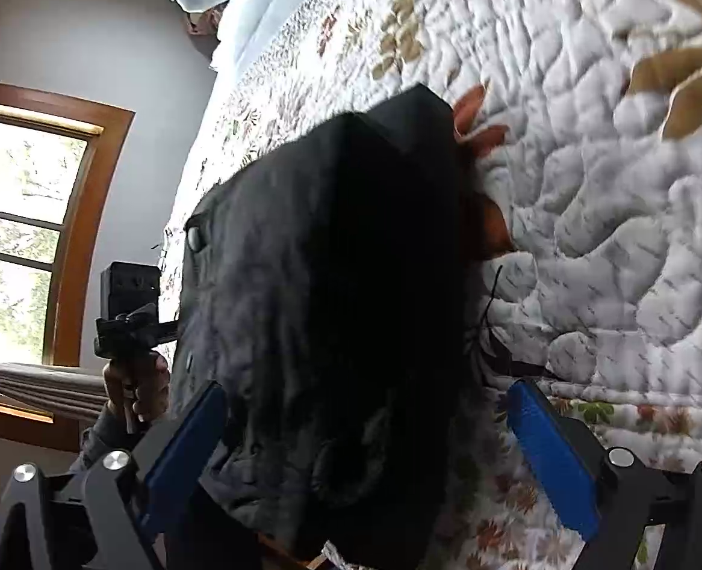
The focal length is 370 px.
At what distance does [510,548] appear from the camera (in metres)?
0.104

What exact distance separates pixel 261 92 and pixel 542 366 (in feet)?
2.311

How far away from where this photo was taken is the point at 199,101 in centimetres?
177.3

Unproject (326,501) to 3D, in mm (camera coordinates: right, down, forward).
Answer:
(-10, 81, 122)

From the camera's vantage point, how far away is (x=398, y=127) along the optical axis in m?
0.149

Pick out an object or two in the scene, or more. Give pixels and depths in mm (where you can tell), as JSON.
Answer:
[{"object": "thin black drawstring", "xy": [495, 289], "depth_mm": 140}, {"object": "button", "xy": [194, 237]}]

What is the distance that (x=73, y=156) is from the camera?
4.696 ft

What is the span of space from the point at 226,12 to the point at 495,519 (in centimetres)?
163.7

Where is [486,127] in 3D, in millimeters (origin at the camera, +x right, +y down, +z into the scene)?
(62, -73, 152)

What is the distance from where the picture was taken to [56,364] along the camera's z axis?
4.158 ft

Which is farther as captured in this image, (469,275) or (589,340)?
(469,275)

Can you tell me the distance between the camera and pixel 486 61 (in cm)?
15.6

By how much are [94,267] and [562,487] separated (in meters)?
1.846

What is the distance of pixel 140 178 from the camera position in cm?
157.9

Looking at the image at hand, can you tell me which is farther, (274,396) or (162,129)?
(162,129)

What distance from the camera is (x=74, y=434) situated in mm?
1267

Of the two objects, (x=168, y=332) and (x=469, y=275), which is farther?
(x=168, y=332)

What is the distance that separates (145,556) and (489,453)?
0.124 metres
